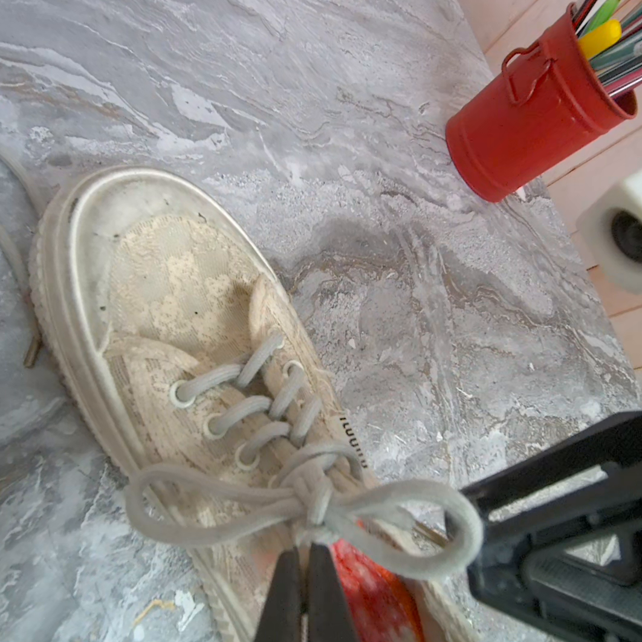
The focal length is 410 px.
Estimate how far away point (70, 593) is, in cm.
14.9
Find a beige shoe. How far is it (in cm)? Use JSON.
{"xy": [159, 297], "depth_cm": 15.2}
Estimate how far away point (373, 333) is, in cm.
26.3
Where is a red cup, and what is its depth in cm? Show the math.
Pixel: (541, 110)
Opposite edges: (501, 70), (564, 158)
Size in the image = √((564 − 501)² + (158 − 70)²) = 108 px
Actual size ≈ 8.4 cm
Depth = focal length × actual size / size in the image = 410 × 8.4 / 108 = 31.9 cm
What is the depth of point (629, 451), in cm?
13.0
